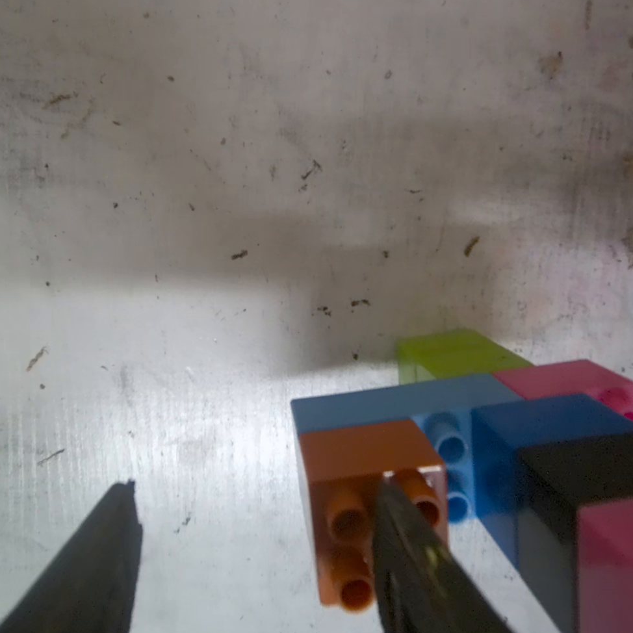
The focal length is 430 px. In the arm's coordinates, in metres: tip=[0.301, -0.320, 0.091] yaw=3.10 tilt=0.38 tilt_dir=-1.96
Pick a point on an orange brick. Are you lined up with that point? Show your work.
Orange brick: at (351, 458)
Spot straight below the gripper: (229, 375)
Error right in the picture ≈ 0.023 m
Error up in the picture ≈ 0.006 m (as if seen from straight overhead; perspective puts the point's pixel below the landing spot)
Picture right, in the arm's axes = (cos(yaw), sin(yaw)) = (cos(3.10), sin(3.10)) = (-0.999, 0.042)
Picture up, in the arm's axes = (-sin(yaw), cos(yaw)) = (-0.042, -0.999)
Move = error right × picture right + error up × picture up = 0.023 × (-0.999, 0.042) + 0.006 × (-0.042, -0.999) = (-0.023, -0.005) m
Goal = tip + move = (0.301, -0.320) + (-0.023, -0.005) = (0.278, -0.325) m
Distance to move = √((-0.023)² + (-0.005)²) = 0.024 m
Lined up (within 0.02 m)? 0.024 ≥ 0.02, so no
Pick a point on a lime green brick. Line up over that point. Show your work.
Lime green brick: at (447, 355)
Spot straight below the gripper: (229, 375)
Error right in the picture ≈ 0.079 m
Error up in the picture ≈ 0.010 m
Picture right, in the arm's axes = (cos(yaw), sin(yaw)) = (cos(3.10), sin(3.10)) = (-0.999, 0.042)
Picture up, in the arm's axes = (-sin(yaw), cos(yaw)) = (-0.042, -0.999)
Move = error right × picture right + error up × picture up = 0.079 × (-0.999, 0.042) + 0.010 × (-0.042, -0.999) = (-0.079, -0.007) m
Goal = tip + move = (0.301, -0.320) + (-0.079, -0.007) = (0.222, -0.327) m
Distance to move = √((-0.079)² + (-0.007)²) = 0.079 m
Already lined up (within 0.02 m)? 0.079 ≥ 0.02, so no
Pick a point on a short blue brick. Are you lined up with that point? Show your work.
Short blue brick: at (529, 422)
Spot straight below the gripper: (229, 375)
Error right in the picture ≈ 0.069 m
Error up in the picture ≈ 0.011 m (as if seen from straight overhead; perspective puts the point's pixel below the landing spot)
Picture right, in the arm's axes = (cos(yaw), sin(yaw)) = (cos(3.10), sin(3.10)) = (-0.999, 0.042)
Picture up, in the arm's axes = (-sin(yaw), cos(yaw)) = (-0.042, -0.999)
Move = error right × picture right + error up × picture up = 0.069 × (-0.999, 0.042) + 0.011 × (-0.042, -0.999) = (-0.069, -0.008) m
Goal = tip + move = (0.301, -0.320) + (-0.069, -0.008) = (0.232, -0.328) m
Distance to move = √((-0.069)² + (-0.008)²) = 0.069 m
Lined up (within 0.02 m)? 0.069 ≥ 0.02, so no
